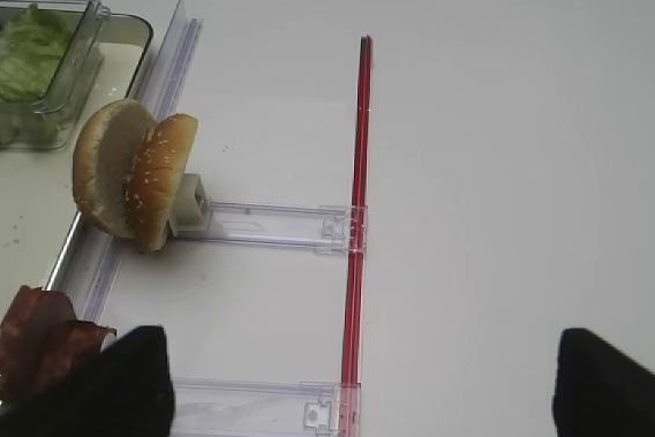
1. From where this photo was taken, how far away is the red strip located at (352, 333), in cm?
Around 36.3 cm
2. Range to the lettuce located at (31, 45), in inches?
Around 18.0 in
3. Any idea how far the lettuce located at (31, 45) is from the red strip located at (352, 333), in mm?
Around 349 mm
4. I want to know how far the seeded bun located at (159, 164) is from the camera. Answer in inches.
Around 12.9 in
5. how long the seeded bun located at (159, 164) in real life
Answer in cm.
Around 8.2 cm
